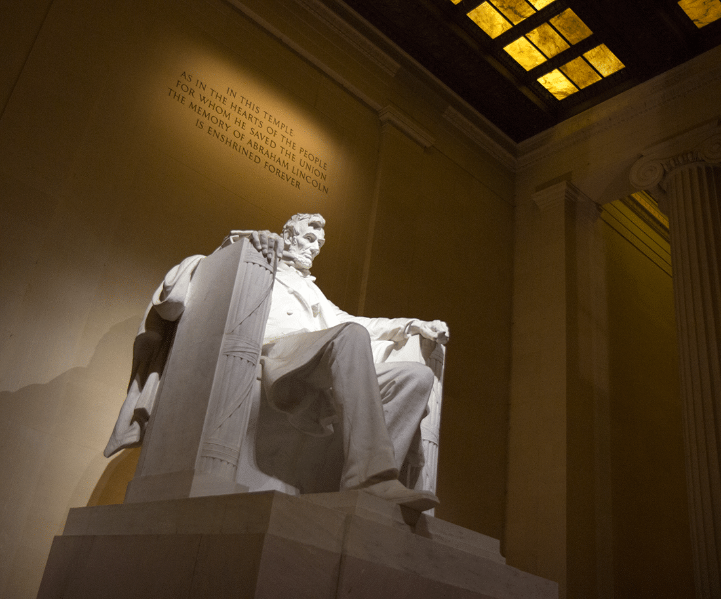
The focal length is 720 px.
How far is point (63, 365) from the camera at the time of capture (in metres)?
4.79

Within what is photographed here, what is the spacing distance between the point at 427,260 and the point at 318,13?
2792 mm

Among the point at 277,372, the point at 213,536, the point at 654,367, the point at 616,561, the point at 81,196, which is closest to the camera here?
the point at 213,536

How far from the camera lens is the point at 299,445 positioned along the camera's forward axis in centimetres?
358

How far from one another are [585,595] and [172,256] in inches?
195

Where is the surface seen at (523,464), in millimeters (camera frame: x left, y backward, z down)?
(-1723, -7602, 1747)

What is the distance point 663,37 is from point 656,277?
3648mm

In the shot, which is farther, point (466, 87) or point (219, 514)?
point (466, 87)

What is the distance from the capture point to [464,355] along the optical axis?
769 centimetres

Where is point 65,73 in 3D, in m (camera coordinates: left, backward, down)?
(2.20, -5.35, -1.68)

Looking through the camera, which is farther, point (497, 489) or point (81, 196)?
point (497, 489)

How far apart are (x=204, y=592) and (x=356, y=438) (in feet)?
2.83

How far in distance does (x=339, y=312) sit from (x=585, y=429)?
13.8 ft

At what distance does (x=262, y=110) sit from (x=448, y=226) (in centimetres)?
256

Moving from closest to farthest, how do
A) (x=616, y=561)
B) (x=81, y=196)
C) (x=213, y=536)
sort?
(x=213, y=536)
(x=81, y=196)
(x=616, y=561)

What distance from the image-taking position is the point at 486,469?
7504 millimetres

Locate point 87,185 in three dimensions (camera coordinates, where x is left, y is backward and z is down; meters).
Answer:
(1.99, -5.25, -0.83)

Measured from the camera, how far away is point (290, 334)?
378 cm

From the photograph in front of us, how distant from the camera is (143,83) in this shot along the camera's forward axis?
230 inches

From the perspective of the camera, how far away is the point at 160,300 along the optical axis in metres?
3.74

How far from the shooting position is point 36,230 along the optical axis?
489 cm

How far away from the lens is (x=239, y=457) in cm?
329

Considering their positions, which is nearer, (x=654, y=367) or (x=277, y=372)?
(x=277, y=372)
